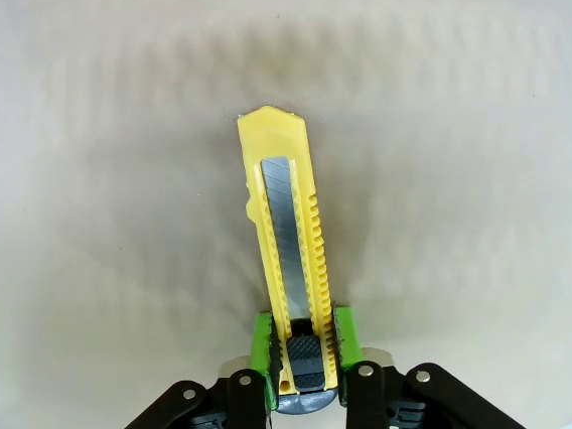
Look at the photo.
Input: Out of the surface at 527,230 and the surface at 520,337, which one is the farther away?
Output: the surface at 520,337
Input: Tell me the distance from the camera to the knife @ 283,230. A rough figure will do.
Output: 13 cm
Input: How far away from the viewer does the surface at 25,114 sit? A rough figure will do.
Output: 12 cm
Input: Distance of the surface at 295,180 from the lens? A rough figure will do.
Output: 12 cm
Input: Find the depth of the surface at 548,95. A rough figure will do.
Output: 12 cm
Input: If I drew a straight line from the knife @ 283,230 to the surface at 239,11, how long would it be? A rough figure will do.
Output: 8 cm
